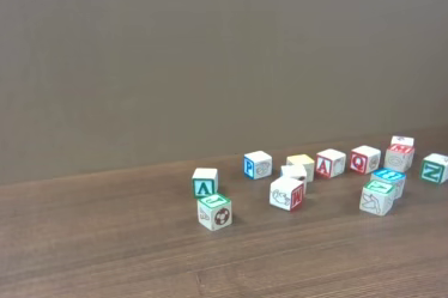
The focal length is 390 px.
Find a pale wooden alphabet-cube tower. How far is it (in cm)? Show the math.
Position in the image: (215, 205)
Endpoints: (215, 194), (215, 230)
Size in the image = 230 - 194 = 36 px
Real size ≈ 4.1 cm
Distance = focal length * real size / size in the image = 390 * 4.1 / 36 = 44.4 cm
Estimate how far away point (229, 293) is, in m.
0.36
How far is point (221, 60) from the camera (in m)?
0.58
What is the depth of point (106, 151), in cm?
60.6
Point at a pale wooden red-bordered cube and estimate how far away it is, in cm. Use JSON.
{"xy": [364, 154], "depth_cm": 55.2}
